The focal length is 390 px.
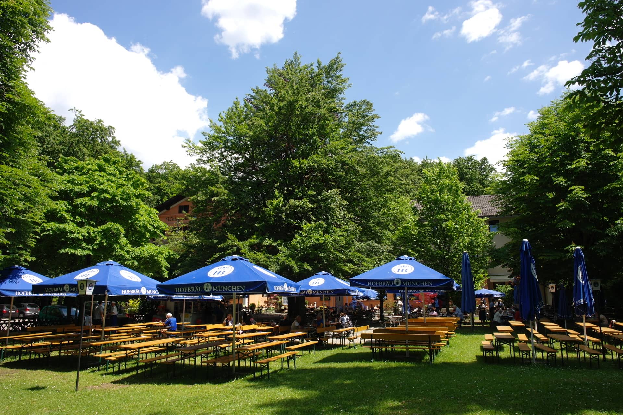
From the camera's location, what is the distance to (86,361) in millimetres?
11328

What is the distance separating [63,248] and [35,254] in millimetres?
2338

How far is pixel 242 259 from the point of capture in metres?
10.4

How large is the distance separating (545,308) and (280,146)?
2234 centimetres

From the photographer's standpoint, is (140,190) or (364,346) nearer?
(364,346)

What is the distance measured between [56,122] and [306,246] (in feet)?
40.6

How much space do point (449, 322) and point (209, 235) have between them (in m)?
13.6

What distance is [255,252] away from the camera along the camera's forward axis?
67.9 ft

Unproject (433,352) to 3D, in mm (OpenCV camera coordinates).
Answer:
(3566, 4259, 11492)

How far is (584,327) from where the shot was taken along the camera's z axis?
11.2 meters

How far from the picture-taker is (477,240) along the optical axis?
23.7 metres

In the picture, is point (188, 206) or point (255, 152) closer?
point (255, 152)

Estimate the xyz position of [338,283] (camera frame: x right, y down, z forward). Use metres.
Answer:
(0.98, 2.78, 14.40)

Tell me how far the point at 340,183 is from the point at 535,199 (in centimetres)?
1062

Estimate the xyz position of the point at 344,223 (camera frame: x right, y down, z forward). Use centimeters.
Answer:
(190, 92, 2261)

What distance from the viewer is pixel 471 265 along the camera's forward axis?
24.2m

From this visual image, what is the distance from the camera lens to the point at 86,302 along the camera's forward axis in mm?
19922

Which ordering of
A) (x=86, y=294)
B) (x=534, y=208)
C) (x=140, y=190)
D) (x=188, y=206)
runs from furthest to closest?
(x=188, y=206) → (x=140, y=190) → (x=534, y=208) → (x=86, y=294)

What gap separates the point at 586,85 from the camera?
8234 mm

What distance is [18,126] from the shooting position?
47.1 ft

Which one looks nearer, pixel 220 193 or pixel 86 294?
pixel 86 294

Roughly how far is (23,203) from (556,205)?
2276cm

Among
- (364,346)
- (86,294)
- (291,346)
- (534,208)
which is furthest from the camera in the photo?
(534,208)
